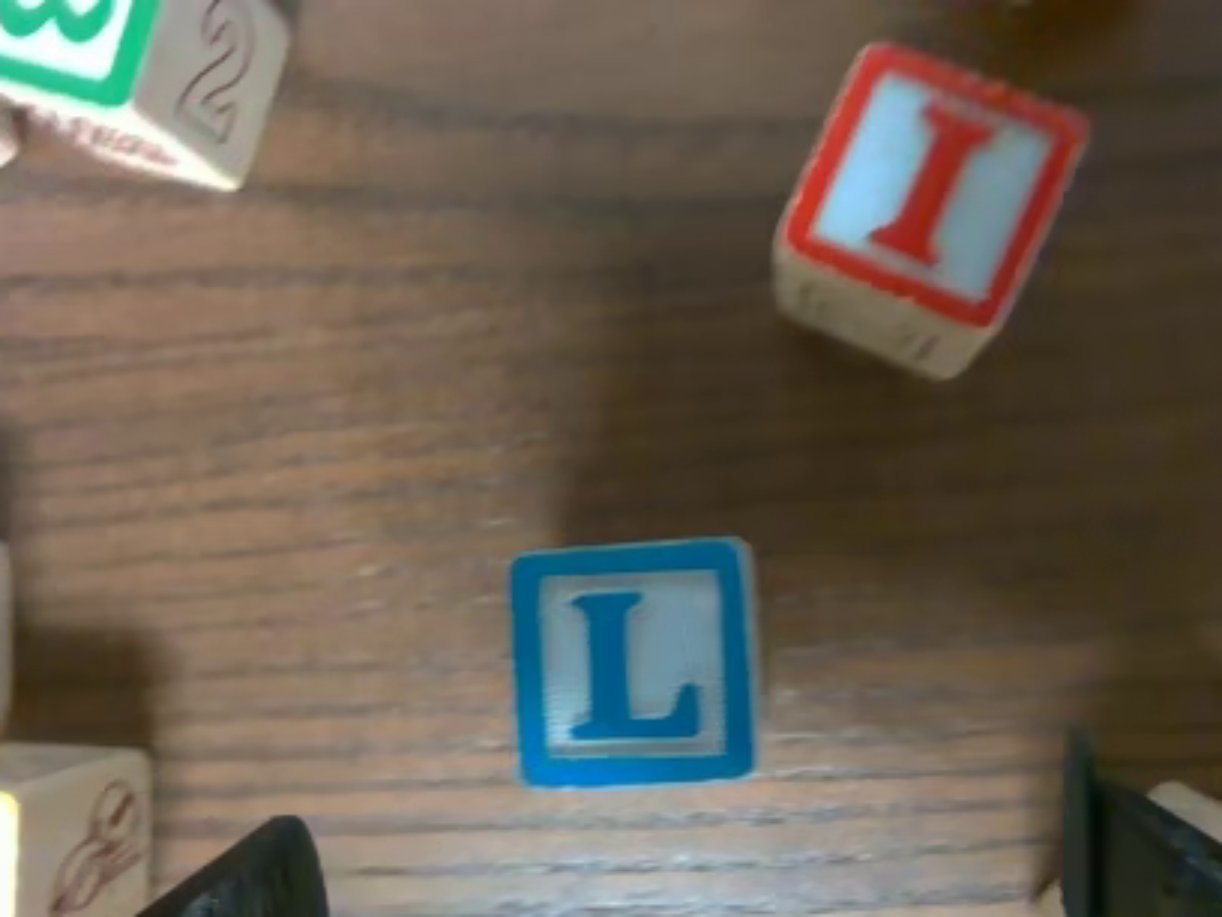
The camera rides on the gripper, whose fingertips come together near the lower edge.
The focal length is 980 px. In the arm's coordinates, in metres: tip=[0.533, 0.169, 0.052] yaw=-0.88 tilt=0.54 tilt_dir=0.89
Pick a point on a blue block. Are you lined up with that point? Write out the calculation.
Blue block: pixel (636, 642)
Spot straight below the gripper: (712, 797)
Gap right in the image ~ -0.007 m
Gap up in the image ~ 0.024 m
Image right, in the arm's axes = (cos(yaw), sin(yaw)) = (cos(-0.88), sin(-0.88)) = (0.637, -0.771)
Image up, in the arm's axes = (-sin(yaw), cos(yaw)) = (0.771, 0.637)
Move = gap right * image right + gap up * image up = -0.007 * (0.637, -0.771) + 0.024 * (0.771, 0.637) = (0.014, 0.021) m
Target = tip + move = (0.533, 0.169) + (0.014, 0.021) = (0.547, 0.190) m
Length of the move = sqrt(0.014**2 + 0.021**2) = 0.025 m
Lined up (within 0.02 m)? 0.025 >= 0.02, so no
